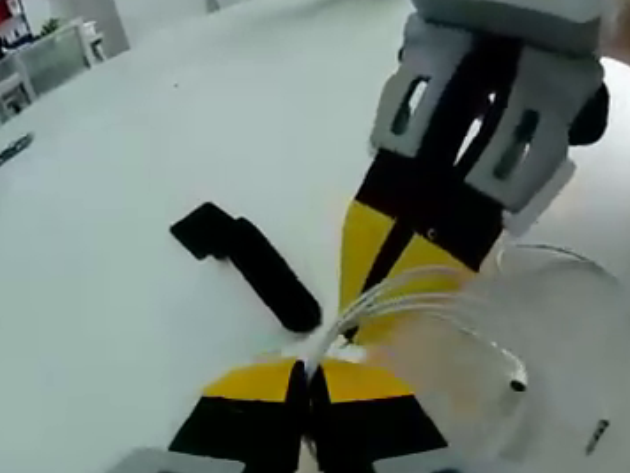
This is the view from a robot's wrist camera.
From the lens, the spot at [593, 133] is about 11 centimetres away.
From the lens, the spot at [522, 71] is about 10 centimetres away.
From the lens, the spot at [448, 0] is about 11 centimetres away.
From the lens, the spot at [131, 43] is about 215 centimetres away.
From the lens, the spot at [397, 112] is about 14 centimetres away.
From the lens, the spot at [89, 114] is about 48 centimetres away.
